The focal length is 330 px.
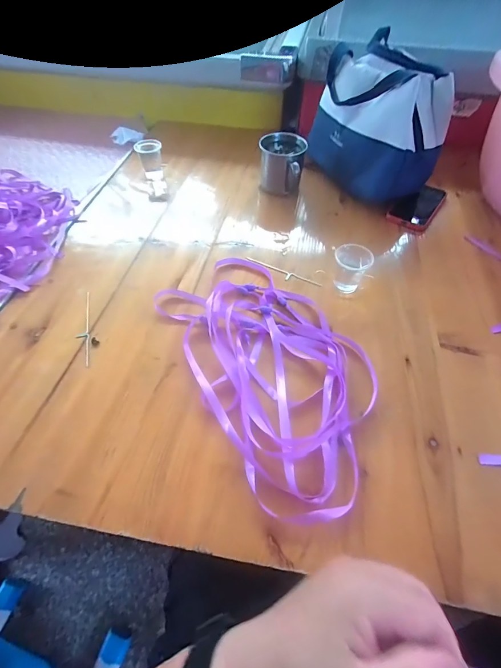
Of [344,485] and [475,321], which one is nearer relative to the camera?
[344,485]

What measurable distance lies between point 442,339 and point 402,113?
350 millimetres

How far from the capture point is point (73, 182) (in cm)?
63.1

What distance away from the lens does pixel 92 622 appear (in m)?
0.818

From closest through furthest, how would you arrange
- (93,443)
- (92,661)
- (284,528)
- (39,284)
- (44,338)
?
(284,528)
(93,443)
(44,338)
(39,284)
(92,661)

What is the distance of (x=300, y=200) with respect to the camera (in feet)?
2.027

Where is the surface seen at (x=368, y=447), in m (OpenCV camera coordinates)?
(0.122, 0.117, 0.335)

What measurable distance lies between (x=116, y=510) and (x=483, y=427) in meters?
0.378

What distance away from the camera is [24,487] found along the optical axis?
1.000ft

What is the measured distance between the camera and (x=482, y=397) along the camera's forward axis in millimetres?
369

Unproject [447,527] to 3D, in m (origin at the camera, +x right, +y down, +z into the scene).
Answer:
(0.179, 0.175, 0.294)

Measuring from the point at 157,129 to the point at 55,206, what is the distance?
1.117ft

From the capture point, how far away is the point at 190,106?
844 mm

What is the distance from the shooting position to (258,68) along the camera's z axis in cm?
69.0

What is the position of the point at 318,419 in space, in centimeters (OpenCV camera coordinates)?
(7.1, 9.1, 34.4)

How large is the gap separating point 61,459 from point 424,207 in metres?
0.693

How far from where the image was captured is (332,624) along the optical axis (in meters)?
0.167

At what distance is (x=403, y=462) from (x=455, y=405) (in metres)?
0.096

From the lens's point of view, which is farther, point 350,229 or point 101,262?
point 350,229

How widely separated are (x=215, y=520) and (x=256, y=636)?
12.2cm

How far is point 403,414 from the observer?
0.356 m

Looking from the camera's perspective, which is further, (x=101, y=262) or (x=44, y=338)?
(x=101, y=262)

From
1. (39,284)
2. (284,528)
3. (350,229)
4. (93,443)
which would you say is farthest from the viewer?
(350,229)
